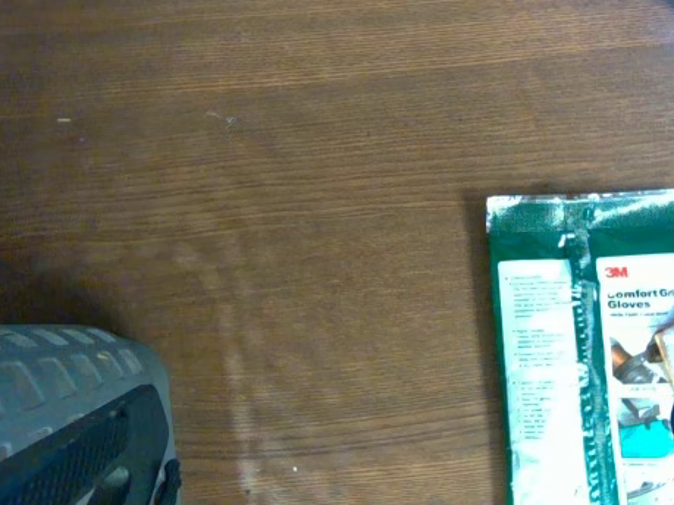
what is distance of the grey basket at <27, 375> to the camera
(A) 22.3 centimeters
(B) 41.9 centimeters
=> (A)
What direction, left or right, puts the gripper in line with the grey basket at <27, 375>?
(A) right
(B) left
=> (B)
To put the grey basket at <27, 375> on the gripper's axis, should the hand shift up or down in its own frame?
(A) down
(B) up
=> (A)
